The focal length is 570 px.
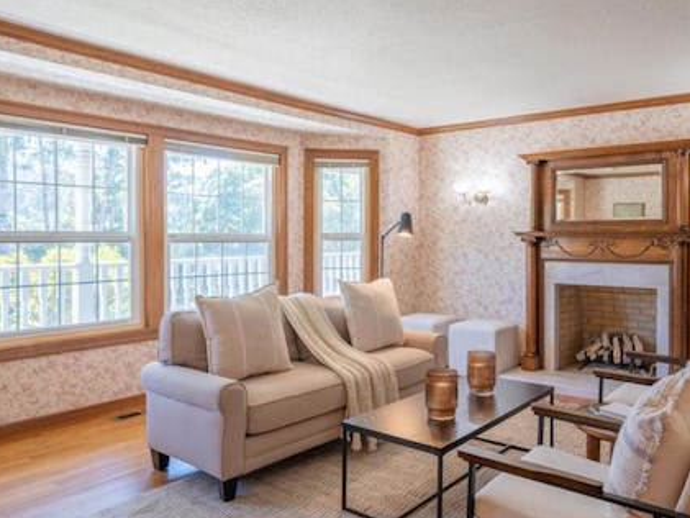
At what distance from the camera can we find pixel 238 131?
5.16 meters

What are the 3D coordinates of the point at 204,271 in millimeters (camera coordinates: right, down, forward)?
(-1186, 101, 5045)

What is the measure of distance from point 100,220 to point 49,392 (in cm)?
124

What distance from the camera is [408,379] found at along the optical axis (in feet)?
12.6

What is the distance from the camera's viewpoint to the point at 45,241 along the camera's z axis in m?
4.18

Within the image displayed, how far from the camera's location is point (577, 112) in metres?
5.01

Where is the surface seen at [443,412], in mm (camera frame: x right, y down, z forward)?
(469, 723, 2695)

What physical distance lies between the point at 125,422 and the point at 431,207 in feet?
11.7

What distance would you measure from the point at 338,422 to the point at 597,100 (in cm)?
347

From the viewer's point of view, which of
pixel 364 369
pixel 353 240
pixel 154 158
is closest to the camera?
pixel 364 369

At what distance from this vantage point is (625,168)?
4.73 meters

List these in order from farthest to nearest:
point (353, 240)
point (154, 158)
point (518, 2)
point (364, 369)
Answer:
point (353, 240) → point (154, 158) → point (364, 369) → point (518, 2)

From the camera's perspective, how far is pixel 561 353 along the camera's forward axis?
17.5ft

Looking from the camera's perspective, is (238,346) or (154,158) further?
(154,158)

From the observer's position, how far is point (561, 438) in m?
3.60

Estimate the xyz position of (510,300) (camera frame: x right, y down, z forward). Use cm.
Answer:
(165, 42, 558)

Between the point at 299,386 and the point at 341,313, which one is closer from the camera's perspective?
the point at 299,386

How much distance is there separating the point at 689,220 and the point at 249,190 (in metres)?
3.78

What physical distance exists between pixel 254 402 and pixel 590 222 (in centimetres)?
349

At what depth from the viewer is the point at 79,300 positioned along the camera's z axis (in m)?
4.38

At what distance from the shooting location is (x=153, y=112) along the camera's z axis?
4608 millimetres

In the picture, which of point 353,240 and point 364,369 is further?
point 353,240

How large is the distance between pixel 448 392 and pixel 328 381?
842mm
